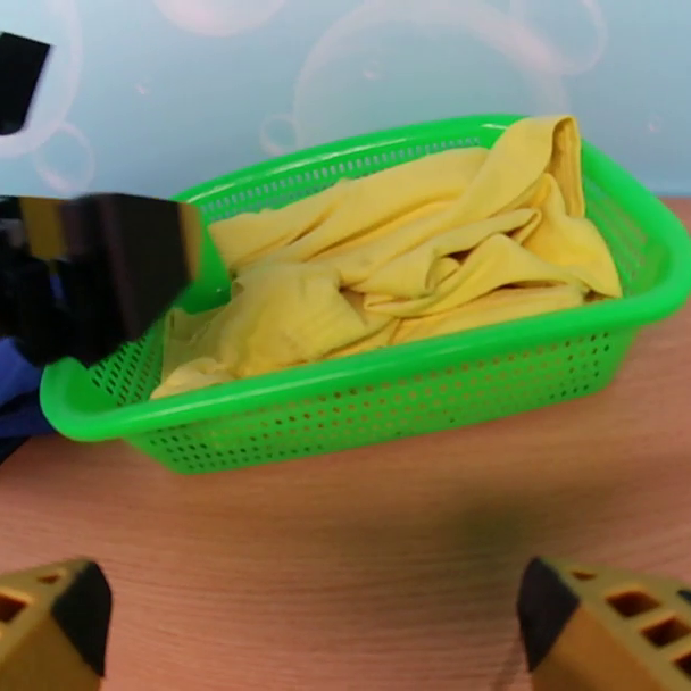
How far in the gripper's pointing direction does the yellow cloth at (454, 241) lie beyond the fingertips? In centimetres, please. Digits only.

20.1

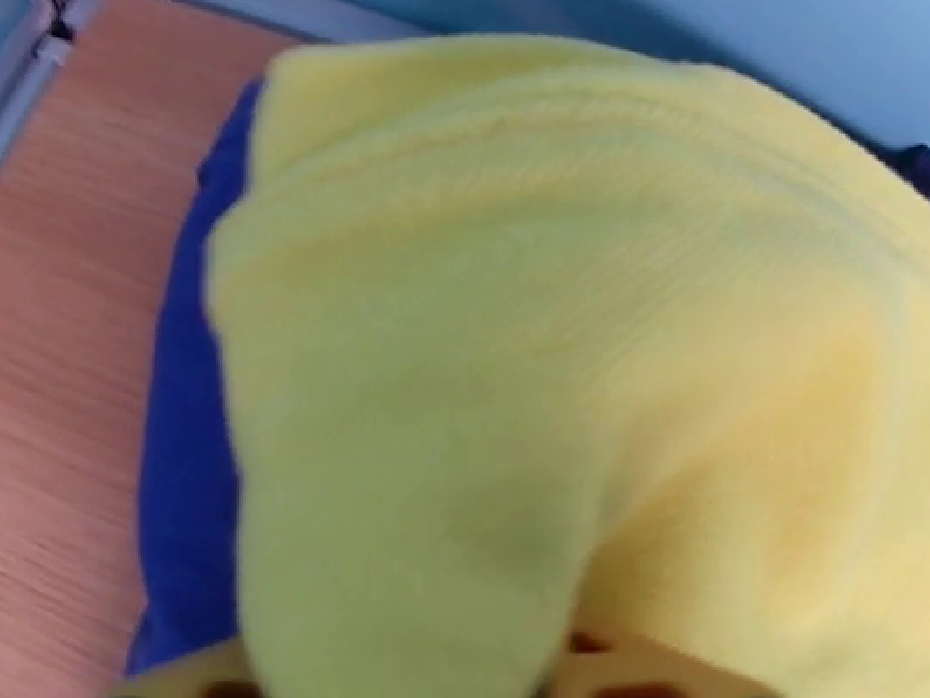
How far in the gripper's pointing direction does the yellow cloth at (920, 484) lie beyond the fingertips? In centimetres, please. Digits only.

5.1

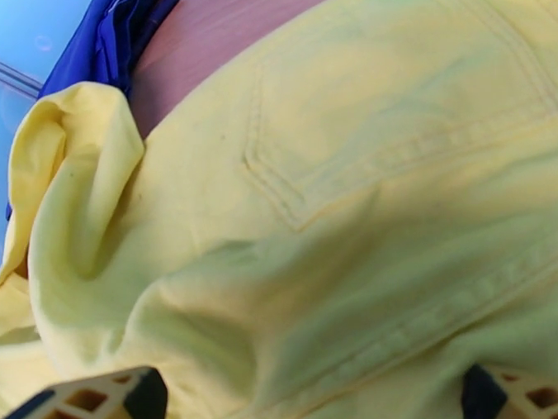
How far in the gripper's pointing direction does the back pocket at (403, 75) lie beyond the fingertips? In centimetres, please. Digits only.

9.0

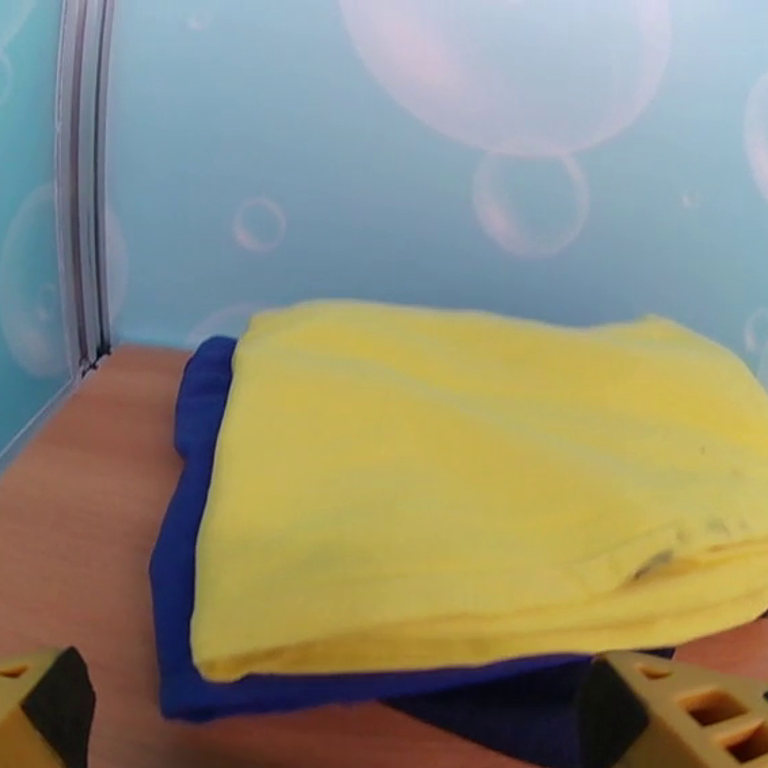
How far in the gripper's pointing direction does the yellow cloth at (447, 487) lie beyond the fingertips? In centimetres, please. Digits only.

13.1

